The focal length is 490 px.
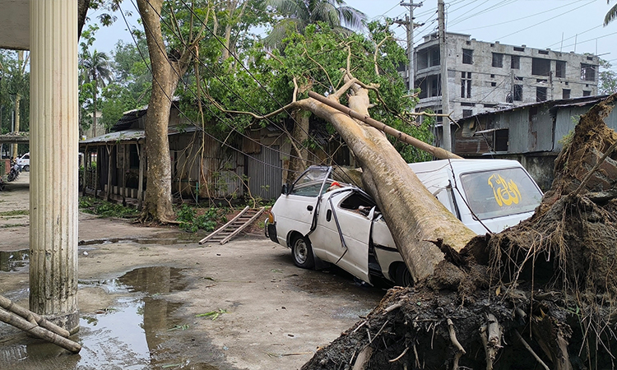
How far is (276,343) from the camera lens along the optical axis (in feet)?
16.3

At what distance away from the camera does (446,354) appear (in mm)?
3133

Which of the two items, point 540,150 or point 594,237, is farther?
point 540,150

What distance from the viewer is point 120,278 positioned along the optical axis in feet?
25.9

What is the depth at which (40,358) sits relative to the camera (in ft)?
15.2

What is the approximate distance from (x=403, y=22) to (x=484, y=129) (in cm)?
731

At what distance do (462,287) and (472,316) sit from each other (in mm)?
197

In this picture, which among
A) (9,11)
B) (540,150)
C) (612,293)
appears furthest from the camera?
(540,150)

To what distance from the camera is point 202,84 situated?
18.0 metres

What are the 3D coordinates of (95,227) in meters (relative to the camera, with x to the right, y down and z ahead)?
(-6.10, 1.21, 14.09)

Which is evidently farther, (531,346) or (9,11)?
(9,11)

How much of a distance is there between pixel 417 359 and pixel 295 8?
86.1 feet

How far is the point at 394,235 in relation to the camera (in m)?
5.44

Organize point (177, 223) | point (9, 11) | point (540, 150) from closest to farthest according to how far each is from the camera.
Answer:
point (9, 11) < point (177, 223) < point (540, 150)

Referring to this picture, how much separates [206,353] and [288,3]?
969 inches

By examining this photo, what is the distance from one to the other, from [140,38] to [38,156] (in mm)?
12353

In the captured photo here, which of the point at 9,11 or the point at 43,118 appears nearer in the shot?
the point at 43,118

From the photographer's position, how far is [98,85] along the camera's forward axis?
46.3m

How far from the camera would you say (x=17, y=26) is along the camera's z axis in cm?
899

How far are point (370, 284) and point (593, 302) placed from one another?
14.0 ft

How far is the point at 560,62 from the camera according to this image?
44156 millimetres

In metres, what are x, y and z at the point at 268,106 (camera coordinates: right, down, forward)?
(-1.32, -2.59, 16.22)

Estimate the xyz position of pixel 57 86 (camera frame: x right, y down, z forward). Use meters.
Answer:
(-2.56, -1.01, 5.03)
